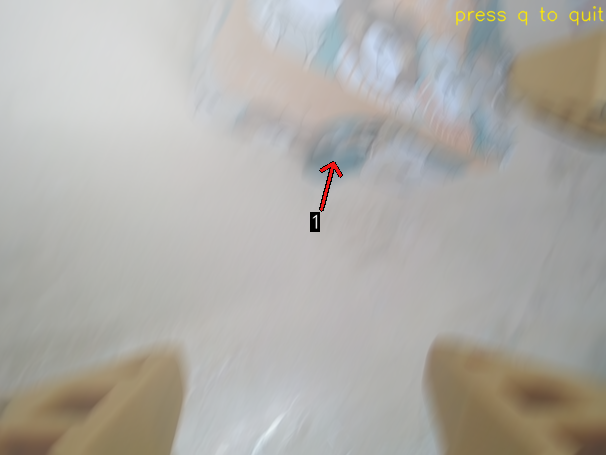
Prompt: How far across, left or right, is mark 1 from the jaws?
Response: 0.7 inches to the right

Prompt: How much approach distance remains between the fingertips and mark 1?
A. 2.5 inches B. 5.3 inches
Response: B

